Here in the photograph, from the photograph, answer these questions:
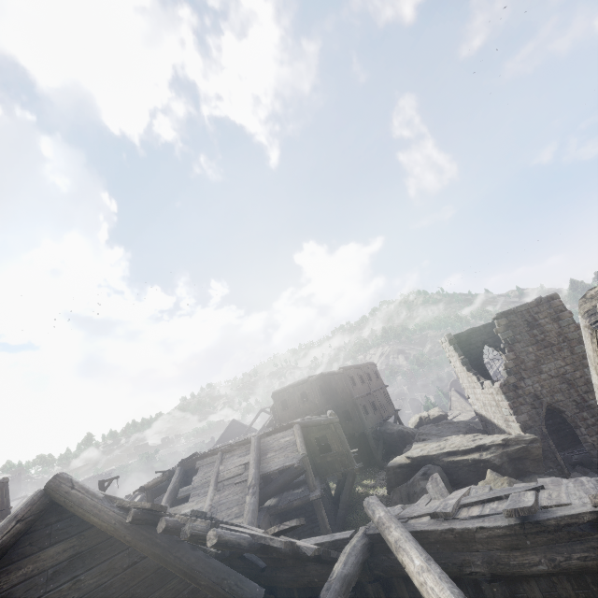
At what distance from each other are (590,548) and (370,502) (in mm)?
3918

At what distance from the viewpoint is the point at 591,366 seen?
2.53m

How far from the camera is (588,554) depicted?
186 inches

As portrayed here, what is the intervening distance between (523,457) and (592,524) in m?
13.4

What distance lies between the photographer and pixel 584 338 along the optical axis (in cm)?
236

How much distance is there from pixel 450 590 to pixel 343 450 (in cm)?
1394

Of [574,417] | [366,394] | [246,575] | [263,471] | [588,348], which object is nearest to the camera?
[588,348]

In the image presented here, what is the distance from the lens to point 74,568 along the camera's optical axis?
5926mm

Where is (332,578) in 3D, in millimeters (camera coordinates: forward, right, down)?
(5289, 587, 4950)

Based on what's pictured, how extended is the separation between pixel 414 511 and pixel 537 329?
17.0 meters

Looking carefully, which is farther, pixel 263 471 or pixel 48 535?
pixel 263 471

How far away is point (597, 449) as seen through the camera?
16.3 metres

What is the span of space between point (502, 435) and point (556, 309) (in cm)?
861

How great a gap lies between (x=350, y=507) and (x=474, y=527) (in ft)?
51.8

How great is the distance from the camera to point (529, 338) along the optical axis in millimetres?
18453

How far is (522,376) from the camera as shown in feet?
58.7

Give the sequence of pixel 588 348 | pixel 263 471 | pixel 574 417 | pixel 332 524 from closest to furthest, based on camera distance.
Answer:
1. pixel 588 348
2. pixel 263 471
3. pixel 332 524
4. pixel 574 417

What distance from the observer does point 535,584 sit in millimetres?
5133

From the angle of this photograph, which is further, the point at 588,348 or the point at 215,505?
the point at 215,505

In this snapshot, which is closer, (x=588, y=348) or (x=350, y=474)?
(x=588, y=348)

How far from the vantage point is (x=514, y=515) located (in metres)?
5.13

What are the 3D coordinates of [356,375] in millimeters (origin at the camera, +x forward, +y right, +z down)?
(29781, 5724, 7585)

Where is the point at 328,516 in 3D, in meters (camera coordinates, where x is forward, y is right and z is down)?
(15.62, 1.54, 11.35)
